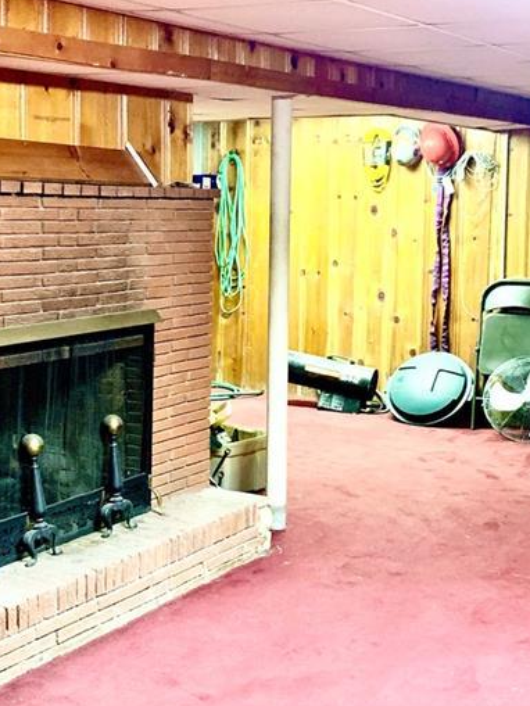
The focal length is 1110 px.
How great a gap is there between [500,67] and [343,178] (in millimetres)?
3168

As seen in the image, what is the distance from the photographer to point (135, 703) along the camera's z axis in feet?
11.5

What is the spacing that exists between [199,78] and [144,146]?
1.74ft

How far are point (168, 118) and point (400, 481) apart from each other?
2538mm

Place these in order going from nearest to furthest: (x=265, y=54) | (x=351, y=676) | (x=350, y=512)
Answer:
(x=351, y=676) < (x=265, y=54) < (x=350, y=512)

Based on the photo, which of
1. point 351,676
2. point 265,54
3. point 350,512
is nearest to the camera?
point 351,676

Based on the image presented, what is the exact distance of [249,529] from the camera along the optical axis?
4.88 m

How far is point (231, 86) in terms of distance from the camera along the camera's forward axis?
15.1 feet

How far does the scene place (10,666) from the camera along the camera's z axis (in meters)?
3.67

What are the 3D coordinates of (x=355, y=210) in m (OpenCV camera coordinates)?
(0.70, -1.10, 8.50)

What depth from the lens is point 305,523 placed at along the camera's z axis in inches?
213

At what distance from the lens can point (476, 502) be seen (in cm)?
583

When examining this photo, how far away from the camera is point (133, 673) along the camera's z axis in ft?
12.3

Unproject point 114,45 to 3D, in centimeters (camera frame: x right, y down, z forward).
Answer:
(-53, -109, 388)

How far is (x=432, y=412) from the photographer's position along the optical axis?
7.72 meters

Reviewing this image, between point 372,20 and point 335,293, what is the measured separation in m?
4.78

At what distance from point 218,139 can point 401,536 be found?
188 inches

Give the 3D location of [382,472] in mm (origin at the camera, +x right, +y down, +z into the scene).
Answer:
(678, 689, 6468)

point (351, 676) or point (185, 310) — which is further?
point (185, 310)

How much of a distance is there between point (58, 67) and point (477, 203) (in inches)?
182

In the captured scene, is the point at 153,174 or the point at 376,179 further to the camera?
the point at 376,179

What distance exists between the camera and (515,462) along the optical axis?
672cm

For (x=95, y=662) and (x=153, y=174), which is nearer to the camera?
(x=95, y=662)
